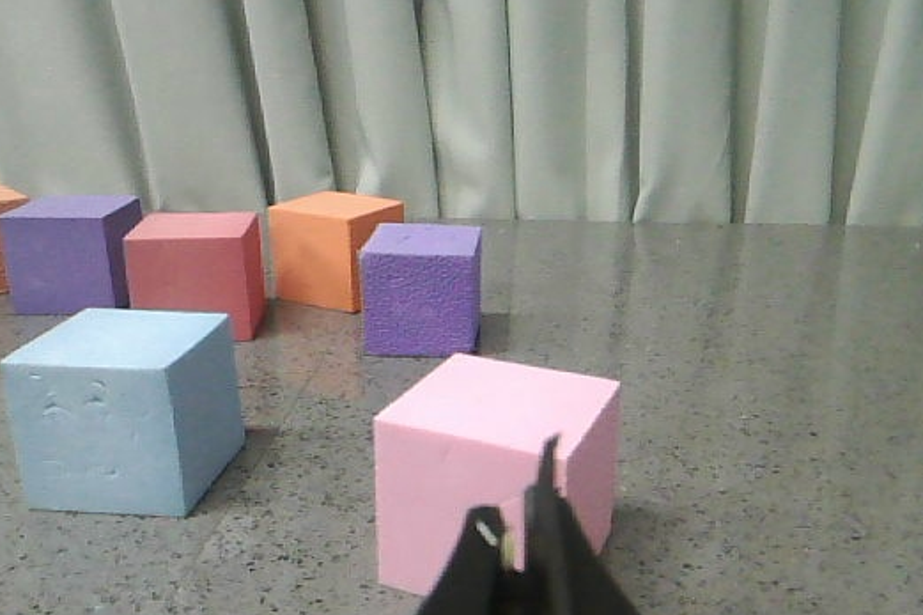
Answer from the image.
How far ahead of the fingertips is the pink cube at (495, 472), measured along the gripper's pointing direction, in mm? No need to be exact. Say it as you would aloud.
One hundred twenty-three millimetres.
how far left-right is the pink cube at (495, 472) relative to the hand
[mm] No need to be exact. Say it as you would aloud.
Seven millimetres left.
